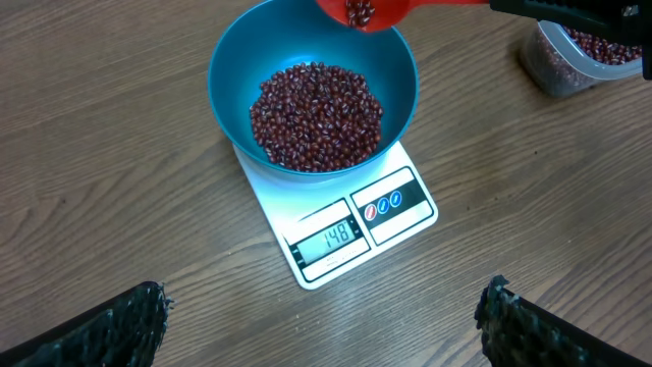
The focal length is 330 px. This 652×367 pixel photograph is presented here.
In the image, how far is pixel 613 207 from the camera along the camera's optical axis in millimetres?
356

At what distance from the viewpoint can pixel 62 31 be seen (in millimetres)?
390

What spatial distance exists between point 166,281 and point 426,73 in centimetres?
36.1

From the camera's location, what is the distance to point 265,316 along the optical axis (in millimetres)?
307

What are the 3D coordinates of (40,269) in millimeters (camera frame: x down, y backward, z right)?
(81, -310, -272)

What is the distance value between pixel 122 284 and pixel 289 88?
9.68 inches

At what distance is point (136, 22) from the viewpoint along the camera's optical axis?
398 millimetres

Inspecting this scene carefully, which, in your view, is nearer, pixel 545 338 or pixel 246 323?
pixel 545 338

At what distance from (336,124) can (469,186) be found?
0.527 feet

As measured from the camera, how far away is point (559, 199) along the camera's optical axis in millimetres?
355

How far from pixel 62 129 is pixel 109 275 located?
0.170 metres

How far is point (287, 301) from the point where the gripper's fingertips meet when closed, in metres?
0.233

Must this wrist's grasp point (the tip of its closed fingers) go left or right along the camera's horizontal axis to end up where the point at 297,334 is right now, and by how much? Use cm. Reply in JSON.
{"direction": "left", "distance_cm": 2.6}

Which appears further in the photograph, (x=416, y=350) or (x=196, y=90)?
(x=196, y=90)

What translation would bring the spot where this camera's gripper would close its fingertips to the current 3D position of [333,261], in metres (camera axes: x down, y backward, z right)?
(0.039, -0.214, 0.007)

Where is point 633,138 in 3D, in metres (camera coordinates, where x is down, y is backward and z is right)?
(-0.053, -0.382, 0.357)

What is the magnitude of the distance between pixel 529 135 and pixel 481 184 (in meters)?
0.088

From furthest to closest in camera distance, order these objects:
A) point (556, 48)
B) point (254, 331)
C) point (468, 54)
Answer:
point (468, 54)
point (556, 48)
point (254, 331)

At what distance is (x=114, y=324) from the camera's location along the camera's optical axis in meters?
0.075

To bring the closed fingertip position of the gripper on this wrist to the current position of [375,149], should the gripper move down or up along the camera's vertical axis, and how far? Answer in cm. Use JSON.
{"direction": "up", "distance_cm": 6.5}

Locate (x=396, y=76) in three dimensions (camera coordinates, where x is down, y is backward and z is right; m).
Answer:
(-0.097, -0.299, 0.063)

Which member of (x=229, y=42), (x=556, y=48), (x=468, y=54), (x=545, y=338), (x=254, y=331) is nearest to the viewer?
(x=545, y=338)

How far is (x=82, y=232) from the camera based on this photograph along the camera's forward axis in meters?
0.322

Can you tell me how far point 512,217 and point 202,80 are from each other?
1.228 feet

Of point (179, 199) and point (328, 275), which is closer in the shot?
point (328, 275)

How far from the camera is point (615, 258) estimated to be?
34.0 cm

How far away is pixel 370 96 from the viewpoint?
1.072 feet
